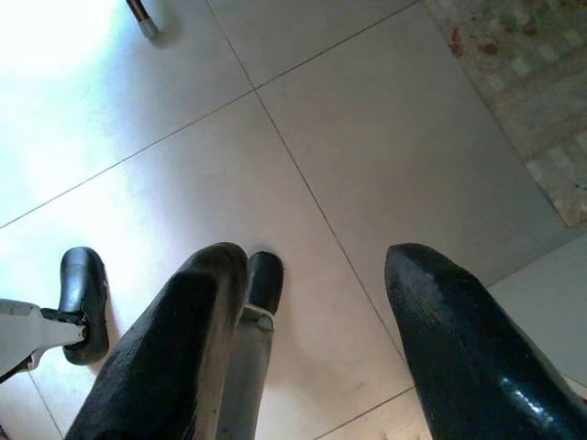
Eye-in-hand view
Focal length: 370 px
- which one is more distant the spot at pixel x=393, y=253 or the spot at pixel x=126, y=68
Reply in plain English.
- I'd go with the spot at pixel x=126, y=68.
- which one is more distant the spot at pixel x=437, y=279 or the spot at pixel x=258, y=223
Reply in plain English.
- I'd go with the spot at pixel x=258, y=223.
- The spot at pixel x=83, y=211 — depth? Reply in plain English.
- 0.652 metres from the camera.
